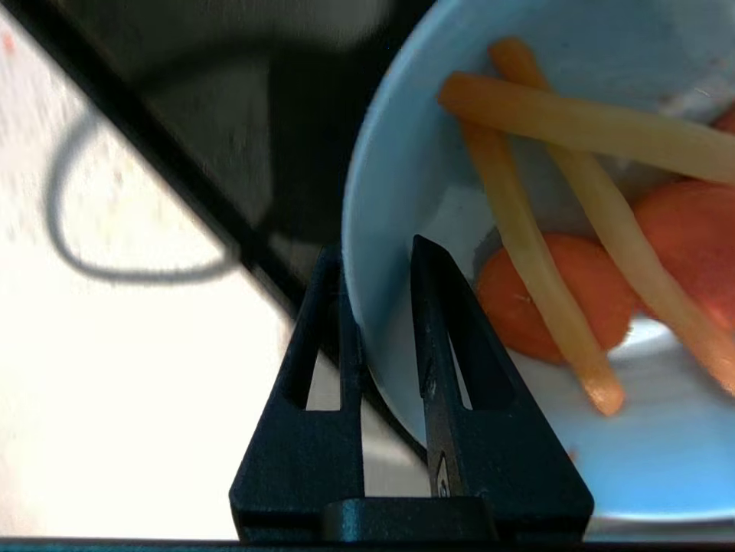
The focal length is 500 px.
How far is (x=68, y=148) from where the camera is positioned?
18.3cm

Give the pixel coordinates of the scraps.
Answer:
(615, 231)

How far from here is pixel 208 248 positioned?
0.19m

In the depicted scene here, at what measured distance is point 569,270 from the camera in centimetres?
14.1

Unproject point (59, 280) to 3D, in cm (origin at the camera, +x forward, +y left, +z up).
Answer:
(22.3, 14.3, -0.2)

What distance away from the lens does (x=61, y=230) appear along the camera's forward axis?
20.6 cm

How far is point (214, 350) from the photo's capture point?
0.22 metres

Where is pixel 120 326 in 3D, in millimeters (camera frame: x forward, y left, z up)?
(231, 117, -24)

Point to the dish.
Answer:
(615, 475)

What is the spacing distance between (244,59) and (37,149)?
104 mm

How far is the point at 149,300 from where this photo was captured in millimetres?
217

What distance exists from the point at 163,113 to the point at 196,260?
0.205 ft

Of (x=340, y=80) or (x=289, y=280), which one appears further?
(x=289, y=280)

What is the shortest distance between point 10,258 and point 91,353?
59mm

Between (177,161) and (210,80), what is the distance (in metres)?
0.03

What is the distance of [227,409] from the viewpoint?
245 mm

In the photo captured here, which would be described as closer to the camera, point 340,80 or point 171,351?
point 340,80

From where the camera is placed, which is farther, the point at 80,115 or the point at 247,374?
the point at 247,374

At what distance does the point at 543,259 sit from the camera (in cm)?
13.4
